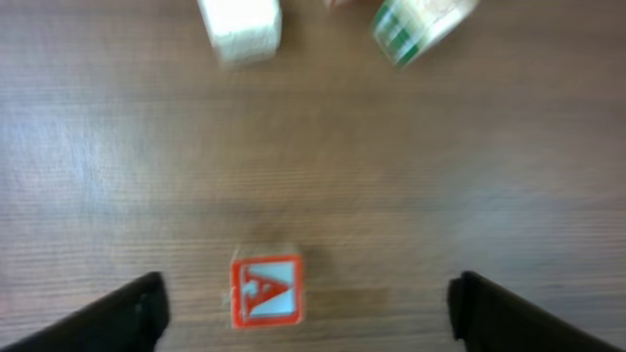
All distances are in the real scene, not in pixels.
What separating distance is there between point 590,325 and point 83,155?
0.301 meters

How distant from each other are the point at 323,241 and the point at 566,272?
0.151 metres

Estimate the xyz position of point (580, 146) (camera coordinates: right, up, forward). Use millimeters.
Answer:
(165, 19, 194)

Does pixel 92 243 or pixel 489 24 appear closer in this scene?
pixel 92 243

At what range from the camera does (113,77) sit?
0.523 ft

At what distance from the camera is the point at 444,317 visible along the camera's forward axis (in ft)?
0.581

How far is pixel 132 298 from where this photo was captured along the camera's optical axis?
3.03 inches

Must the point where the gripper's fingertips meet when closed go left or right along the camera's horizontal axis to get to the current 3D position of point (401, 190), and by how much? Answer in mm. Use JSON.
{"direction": "right", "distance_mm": 50}

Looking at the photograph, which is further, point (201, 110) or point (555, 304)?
point (555, 304)

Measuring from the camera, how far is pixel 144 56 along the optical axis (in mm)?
162

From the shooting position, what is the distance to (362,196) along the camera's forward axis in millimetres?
173

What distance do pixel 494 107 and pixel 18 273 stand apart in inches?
10.47

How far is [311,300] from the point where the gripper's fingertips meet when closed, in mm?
79

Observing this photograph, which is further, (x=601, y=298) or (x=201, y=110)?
(x=601, y=298)

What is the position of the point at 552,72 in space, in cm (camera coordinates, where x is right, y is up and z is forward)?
(14.7, 6.4, 19.4)

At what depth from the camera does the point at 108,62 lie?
0.159 metres

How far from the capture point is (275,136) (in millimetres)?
168

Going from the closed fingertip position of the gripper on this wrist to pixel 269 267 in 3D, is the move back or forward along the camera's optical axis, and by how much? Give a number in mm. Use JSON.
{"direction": "forward", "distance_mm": 40}

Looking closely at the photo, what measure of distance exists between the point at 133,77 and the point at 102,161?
45mm

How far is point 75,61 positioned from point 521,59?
0.249 meters

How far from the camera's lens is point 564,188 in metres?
0.192

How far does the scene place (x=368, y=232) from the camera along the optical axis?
17.3 centimetres

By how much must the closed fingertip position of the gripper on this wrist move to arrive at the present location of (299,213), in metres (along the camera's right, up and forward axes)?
(-0.006, 0.014, 0.073)

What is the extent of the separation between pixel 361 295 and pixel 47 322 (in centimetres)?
15.5

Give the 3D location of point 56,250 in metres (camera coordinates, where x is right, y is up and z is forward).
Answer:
(-0.125, -0.036, 0.153)
